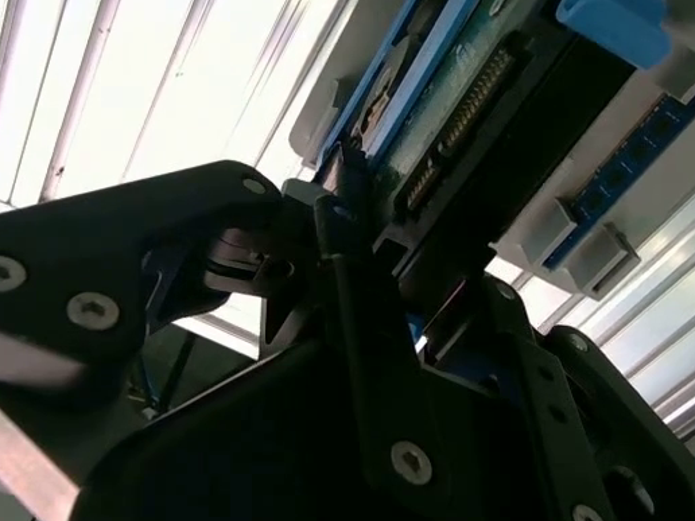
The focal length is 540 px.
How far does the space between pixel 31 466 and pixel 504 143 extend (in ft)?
0.286

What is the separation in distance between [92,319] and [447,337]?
0.256 feet

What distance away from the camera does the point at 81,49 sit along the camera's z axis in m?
0.273

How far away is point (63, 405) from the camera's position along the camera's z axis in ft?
0.217

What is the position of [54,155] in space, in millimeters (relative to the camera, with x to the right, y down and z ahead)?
(-171, -61, 310)

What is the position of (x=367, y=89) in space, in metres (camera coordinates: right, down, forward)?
(0.008, -0.067, 0.205)

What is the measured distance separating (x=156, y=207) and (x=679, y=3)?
0.430 ft

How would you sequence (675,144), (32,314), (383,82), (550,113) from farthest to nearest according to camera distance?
1. (675,144)
2. (383,82)
3. (550,113)
4. (32,314)

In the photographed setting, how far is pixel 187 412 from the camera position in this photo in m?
0.067

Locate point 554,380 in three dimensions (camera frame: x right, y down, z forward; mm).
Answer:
(36, 21, 94)

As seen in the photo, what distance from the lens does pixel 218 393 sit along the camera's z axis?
0.235 ft

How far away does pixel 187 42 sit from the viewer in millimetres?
268

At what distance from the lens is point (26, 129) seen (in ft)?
0.987

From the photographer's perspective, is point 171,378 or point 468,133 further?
point 171,378

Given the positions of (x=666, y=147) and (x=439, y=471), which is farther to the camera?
(x=666, y=147)

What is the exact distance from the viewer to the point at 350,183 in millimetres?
142

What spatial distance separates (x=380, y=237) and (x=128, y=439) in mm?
68

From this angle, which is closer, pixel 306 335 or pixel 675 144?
pixel 306 335

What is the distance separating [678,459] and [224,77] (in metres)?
0.257

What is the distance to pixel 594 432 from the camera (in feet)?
0.342

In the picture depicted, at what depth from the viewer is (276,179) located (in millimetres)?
310

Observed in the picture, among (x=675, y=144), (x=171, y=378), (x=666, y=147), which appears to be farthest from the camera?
(x=171, y=378)

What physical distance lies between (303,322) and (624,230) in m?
0.274
